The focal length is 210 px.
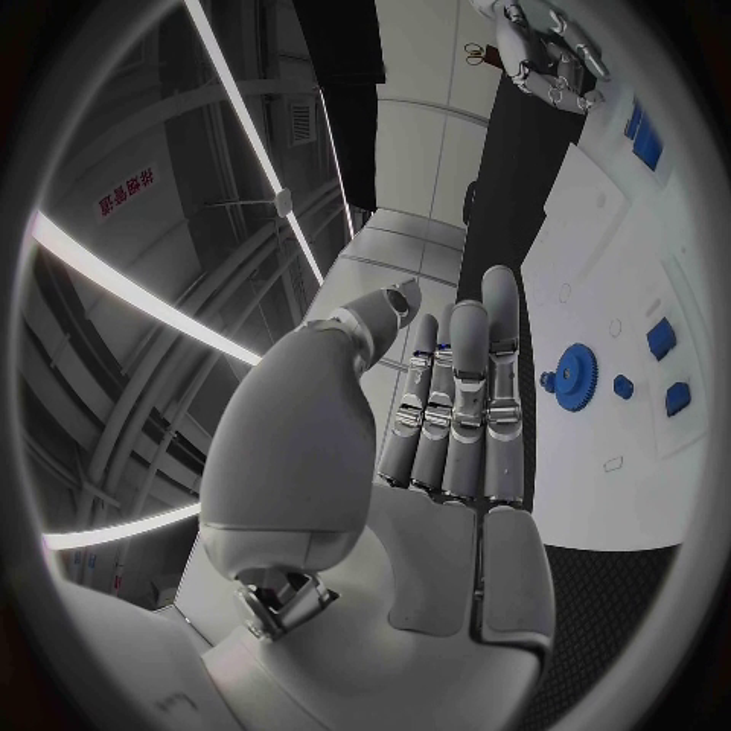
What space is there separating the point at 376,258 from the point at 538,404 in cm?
199.2

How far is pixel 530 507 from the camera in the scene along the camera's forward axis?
0.621 feet

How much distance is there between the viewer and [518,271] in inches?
14.14

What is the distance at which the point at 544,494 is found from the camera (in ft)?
0.574

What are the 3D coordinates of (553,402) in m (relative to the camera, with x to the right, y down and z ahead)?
(0.235, 0.038, 0.200)

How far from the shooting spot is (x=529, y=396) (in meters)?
0.260

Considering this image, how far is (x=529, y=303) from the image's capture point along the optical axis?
29.6 centimetres

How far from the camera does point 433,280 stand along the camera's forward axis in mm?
1823

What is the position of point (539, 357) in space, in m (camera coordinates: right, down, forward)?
(0.253, -0.010, 0.245)

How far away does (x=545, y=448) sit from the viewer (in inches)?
7.68

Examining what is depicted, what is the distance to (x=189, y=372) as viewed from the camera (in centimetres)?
165.1

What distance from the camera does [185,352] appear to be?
156.5cm

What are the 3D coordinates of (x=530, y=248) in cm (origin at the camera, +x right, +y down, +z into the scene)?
(31.0, -18.0, 30.2)
